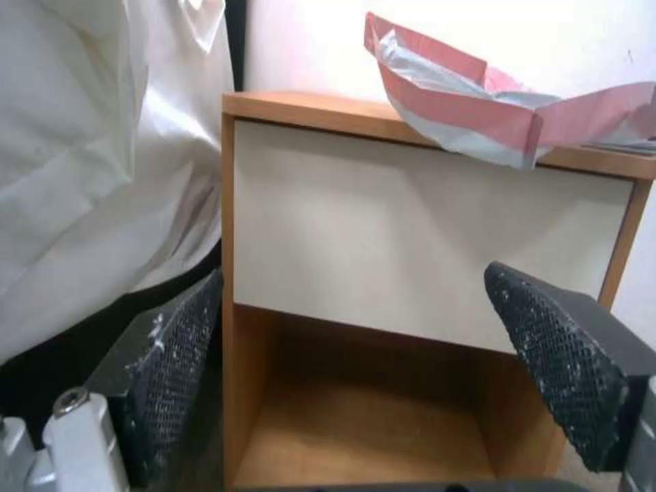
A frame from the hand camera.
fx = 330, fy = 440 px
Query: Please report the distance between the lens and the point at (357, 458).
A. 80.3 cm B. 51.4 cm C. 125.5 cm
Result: B
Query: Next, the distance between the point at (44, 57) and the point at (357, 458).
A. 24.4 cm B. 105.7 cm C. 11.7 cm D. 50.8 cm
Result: D
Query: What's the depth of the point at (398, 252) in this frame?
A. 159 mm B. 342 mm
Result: B
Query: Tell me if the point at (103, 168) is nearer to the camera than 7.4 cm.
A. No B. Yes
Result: A
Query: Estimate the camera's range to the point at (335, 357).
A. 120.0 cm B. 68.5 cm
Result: B
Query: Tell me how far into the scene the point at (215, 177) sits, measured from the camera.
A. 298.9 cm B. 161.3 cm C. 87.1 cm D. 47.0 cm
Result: D
